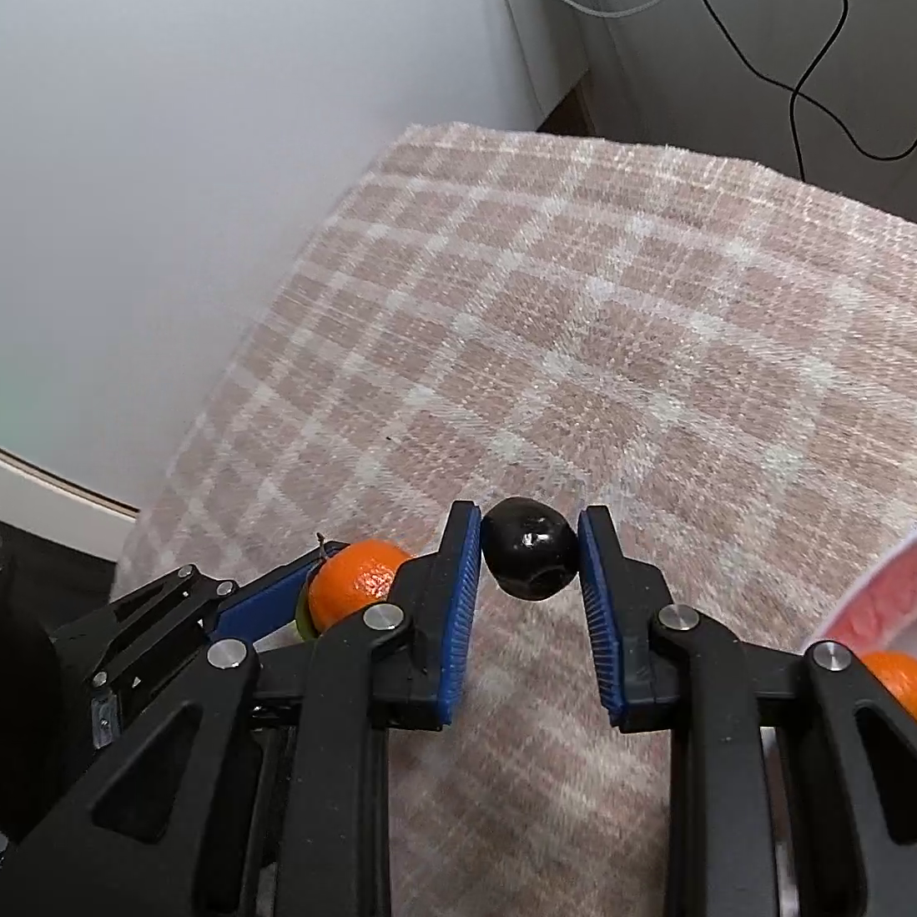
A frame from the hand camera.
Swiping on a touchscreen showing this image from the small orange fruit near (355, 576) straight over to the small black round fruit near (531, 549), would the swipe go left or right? right
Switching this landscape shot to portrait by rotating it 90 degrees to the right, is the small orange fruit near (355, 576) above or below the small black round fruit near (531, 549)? above
